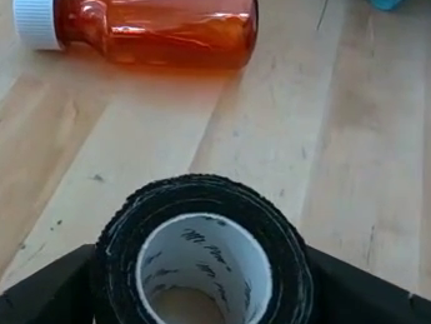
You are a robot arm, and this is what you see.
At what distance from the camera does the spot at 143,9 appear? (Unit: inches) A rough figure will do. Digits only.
7
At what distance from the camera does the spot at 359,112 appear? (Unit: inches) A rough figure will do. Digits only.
8
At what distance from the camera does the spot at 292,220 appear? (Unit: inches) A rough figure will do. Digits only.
6
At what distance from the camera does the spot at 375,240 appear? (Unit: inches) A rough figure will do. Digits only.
6
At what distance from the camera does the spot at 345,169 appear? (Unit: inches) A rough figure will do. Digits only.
7
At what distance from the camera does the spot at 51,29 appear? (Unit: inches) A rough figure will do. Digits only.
7
